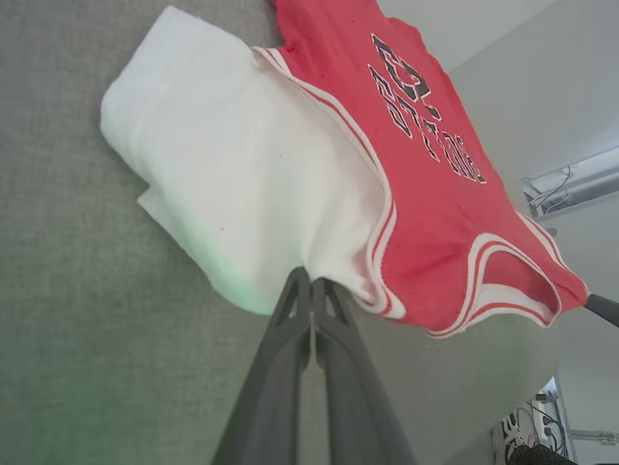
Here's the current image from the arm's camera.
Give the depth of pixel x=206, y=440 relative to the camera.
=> 14 centimeters
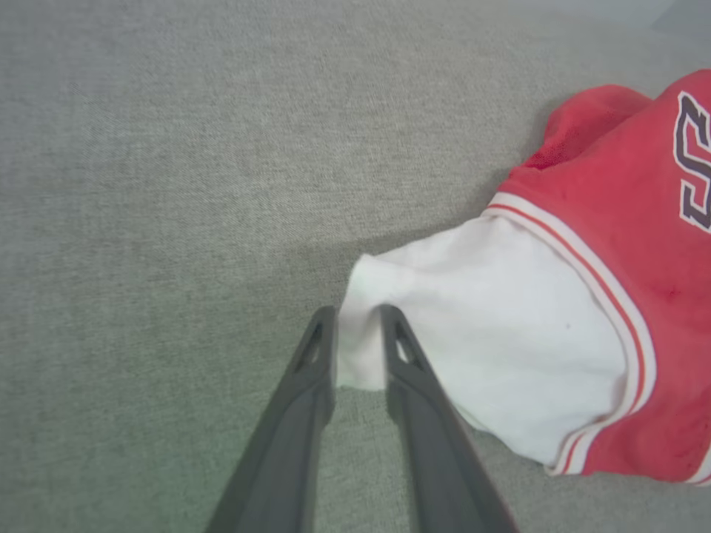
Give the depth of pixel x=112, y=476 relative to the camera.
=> 12 centimeters
